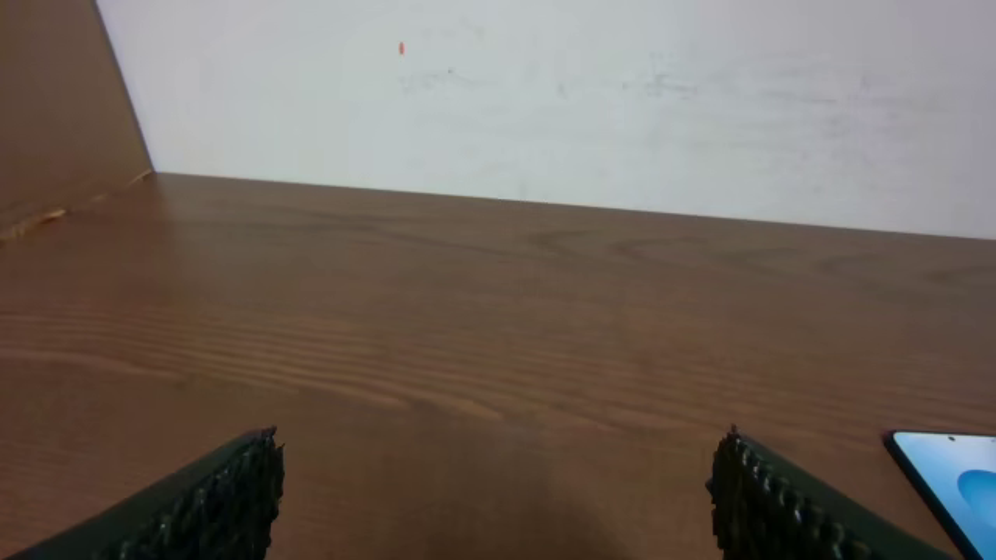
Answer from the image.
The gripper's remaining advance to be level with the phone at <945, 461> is 145 mm.
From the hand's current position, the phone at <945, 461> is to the right.
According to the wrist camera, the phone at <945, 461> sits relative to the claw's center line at 150 mm down.
